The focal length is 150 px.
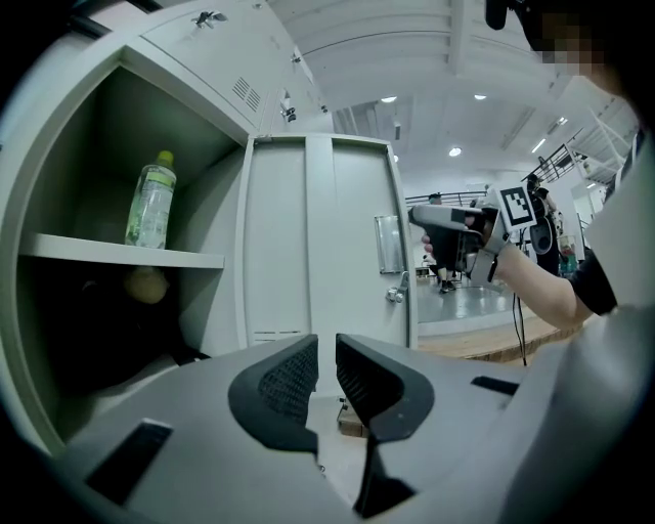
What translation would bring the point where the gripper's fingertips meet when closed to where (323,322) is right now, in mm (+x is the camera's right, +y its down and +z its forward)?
(-13, 39, 104)

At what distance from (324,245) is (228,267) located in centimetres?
16.6

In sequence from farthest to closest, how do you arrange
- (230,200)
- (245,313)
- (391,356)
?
(230,200), (245,313), (391,356)

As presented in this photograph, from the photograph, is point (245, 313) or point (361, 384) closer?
point (361, 384)

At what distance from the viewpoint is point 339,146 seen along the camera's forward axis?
0.261 m

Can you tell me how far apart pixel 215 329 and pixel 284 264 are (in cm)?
19.2

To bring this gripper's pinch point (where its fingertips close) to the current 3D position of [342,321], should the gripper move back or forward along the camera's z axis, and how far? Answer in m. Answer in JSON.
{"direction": "forward", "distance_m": 0.108}

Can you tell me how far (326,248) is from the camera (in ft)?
0.751

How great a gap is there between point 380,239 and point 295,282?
0.150 metres

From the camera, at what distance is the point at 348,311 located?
22.3 cm

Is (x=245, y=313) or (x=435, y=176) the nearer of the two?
(x=245, y=313)

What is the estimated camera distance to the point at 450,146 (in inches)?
147.72

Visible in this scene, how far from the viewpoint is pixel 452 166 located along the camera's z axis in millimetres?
4118

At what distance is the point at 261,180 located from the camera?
24.2cm

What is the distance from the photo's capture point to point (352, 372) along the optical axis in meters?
0.080

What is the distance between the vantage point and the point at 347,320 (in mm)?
221

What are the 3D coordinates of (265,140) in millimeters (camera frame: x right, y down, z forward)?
(-115, -222, 238)

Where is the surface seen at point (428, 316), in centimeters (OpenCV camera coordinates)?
(85.5, 49.1, 113.2)

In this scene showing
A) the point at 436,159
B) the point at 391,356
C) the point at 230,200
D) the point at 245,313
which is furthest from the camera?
the point at 436,159

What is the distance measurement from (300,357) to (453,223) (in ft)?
0.759

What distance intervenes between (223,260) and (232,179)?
0.160 m

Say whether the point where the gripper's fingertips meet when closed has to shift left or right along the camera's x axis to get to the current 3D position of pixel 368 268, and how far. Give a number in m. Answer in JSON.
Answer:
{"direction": "right", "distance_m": 0.057}

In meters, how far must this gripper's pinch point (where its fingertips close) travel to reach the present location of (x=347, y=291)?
0.119

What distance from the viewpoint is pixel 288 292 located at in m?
0.224

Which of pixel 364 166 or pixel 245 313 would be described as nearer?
pixel 245 313

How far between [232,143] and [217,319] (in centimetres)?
34.4

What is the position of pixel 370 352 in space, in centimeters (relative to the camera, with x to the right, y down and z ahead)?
(2.3, 5.0, 7.3)
